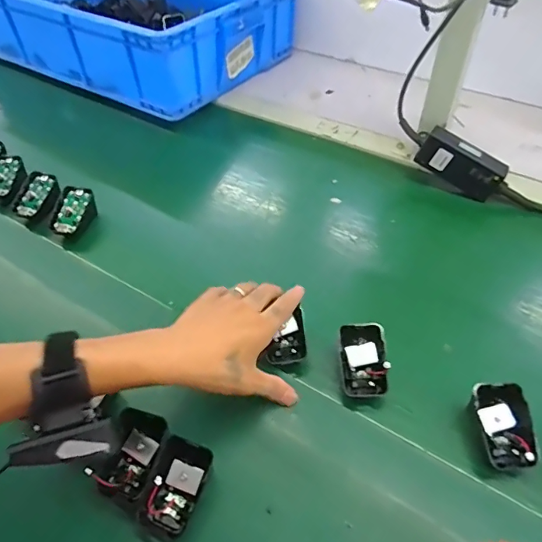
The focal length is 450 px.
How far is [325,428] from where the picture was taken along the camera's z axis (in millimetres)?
405

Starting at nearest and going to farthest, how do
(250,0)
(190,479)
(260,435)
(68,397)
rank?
(68,397)
(190,479)
(260,435)
(250,0)

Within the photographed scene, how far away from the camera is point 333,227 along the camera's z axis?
29.12 inches

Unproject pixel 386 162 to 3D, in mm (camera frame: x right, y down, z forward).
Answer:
(182, -172, 713)

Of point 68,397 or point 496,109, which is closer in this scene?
point 68,397

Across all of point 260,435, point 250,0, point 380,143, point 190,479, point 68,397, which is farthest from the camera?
point 250,0

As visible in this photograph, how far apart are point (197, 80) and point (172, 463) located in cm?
62.0

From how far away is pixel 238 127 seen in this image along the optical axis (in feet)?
2.656

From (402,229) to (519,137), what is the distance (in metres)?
0.244

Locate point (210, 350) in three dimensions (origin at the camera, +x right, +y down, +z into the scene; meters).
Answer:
(-0.049, 0.064, 0.364)

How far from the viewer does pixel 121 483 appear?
0.377m

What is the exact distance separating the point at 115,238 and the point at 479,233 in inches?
25.00

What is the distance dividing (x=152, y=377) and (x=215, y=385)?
5.5 cm

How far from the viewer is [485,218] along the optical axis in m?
0.638

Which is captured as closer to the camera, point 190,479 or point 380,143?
point 190,479

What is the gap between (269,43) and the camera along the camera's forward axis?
888mm

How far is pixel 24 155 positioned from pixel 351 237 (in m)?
0.720

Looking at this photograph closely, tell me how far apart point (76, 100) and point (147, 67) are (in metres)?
0.282

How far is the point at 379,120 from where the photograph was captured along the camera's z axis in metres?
0.799

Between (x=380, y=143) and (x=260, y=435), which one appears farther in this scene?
(x=380, y=143)

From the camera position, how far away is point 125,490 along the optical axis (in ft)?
1.231

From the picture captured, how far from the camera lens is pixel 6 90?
98.3 centimetres

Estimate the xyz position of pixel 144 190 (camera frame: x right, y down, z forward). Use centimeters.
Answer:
(-24.0, -15.2, 85.4)
